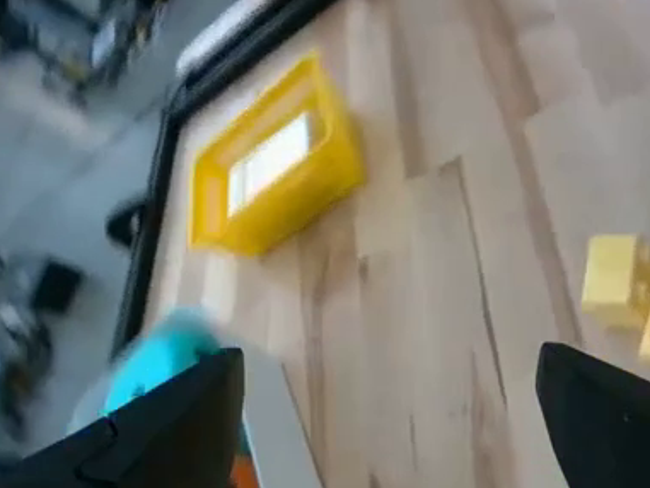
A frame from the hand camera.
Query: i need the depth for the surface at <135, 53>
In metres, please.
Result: I'd say 4.38 m.
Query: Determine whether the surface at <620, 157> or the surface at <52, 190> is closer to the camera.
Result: Should be the surface at <620, 157>.
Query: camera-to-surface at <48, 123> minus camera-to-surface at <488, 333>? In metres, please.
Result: Around 4.13 m deeper.
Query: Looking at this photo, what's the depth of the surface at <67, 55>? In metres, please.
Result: I'd say 4.45 m.
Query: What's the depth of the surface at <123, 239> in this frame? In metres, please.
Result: Close to 0.65 m.
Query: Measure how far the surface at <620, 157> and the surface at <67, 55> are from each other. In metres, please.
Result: Just about 4.91 m.
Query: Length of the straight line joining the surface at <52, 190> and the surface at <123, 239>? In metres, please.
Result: It's about 4.01 m.
